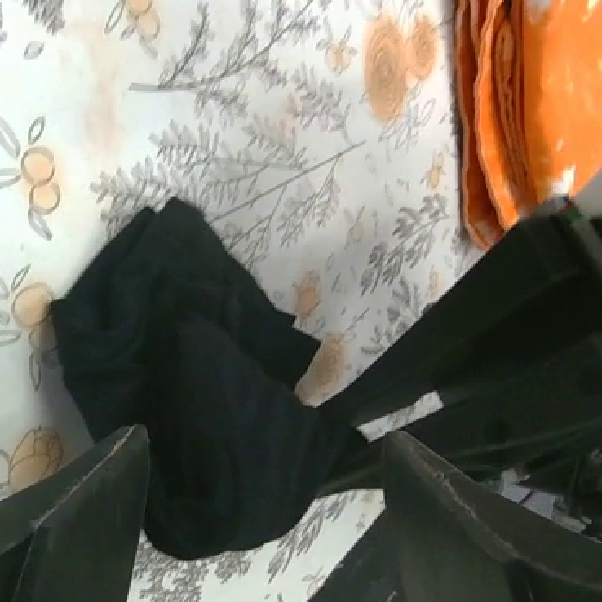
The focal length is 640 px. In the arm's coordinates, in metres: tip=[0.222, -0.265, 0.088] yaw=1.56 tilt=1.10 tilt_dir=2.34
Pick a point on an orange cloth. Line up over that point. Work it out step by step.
Orange cloth: at (540, 33)
Spot straight below the gripper: (119, 410)
Offset right in the image ≈ 0.260 m
Offset up in the image ≈ 0.155 m
Image right, in the arm's axes = (cos(yaw), sin(yaw)) = (cos(1.56), sin(1.56)) = (0.011, 1.000)
Image up, in the arm's axes = (-sin(yaw), cos(yaw)) = (-1.000, 0.011)
Move = offset right × image right + offset up × image up = 0.260 × (0.011, 1.000) + 0.155 × (-1.000, 0.011) = (-0.152, 0.262) m
Target = tip + move = (0.222, -0.265) + (-0.152, 0.262) = (0.070, -0.003) m
Length of the move = √((-0.152)² + 0.262²) = 0.303 m
Lined up to begin with (within 0.02 m)? 0.303 ≥ 0.02, so no
